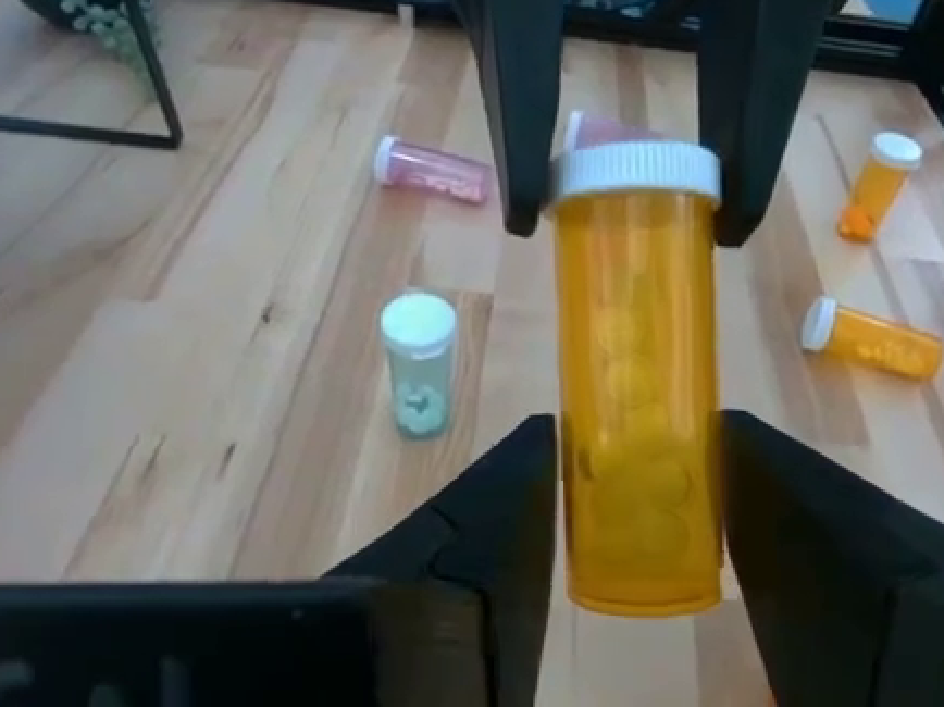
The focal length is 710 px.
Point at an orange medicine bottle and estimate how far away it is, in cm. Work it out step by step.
Location: (634, 207)
Edges: (634, 142), (637, 614)
Size in the image = sqrt((637 - 634)**2 + (614 - 142)**2) = 472 px
Actual size ~ 6.1 cm
Distance = focal length * actual size / size in the image = 710 * 6.1 / 472 = 9.2 cm
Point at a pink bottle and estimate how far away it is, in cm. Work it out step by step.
Location: (412, 166)
Edges: (374, 156), (486, 184)
Size in the image = sqrt((486 - 374)**2 + (184 - 156)**2) = 115 px
Actual size ~ 6.3 cm
Distance = focal length * actual size / size in the image = 710 * 6.3 / 115 = 38.9 cm
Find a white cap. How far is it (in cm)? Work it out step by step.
Location: (416, 316)
Edges: (381, 325), (455, 325)
Size in the image = 455 - 381 = 74 px
Actual size ~ 2.6 cm
Distance = focal length * actual size / size in the image = 710 * 2.6 / 74 = 24.9 cm
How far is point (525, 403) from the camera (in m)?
0.310
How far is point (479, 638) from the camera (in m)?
0.057
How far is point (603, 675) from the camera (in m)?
0.237
